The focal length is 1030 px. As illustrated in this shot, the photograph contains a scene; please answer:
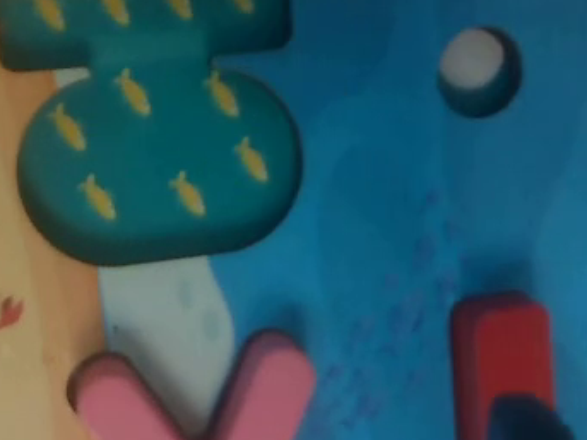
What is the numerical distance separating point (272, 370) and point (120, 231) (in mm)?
31

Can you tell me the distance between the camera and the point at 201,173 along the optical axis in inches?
6.07

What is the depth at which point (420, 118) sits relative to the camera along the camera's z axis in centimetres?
16.2

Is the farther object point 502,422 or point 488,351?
point 488,351

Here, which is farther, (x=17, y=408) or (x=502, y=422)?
(x=17, y=408)

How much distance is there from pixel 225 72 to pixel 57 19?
0.082 ft

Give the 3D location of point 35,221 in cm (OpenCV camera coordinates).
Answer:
(-3.7, 0.0, 15.0)

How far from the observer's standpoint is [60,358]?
15.3cm

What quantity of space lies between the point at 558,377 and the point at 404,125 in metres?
0.05

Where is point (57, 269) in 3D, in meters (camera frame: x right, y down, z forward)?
(-0.035, 0.007, 0.151)

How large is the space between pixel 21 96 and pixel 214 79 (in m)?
0.03

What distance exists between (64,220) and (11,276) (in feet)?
0.04

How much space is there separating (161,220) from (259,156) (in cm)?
1.7

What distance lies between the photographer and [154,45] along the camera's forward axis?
0.15 metres

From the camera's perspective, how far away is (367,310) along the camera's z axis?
0.537 ft

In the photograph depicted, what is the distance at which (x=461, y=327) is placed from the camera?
0.544 ft

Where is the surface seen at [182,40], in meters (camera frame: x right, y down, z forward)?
(-0.016, -0.026, 0.152)

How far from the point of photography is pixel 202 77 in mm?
153

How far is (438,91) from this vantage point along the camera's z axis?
16.3 cm

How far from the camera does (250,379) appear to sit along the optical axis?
0.16 metres

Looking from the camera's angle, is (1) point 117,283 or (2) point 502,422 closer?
(2) point 502,422
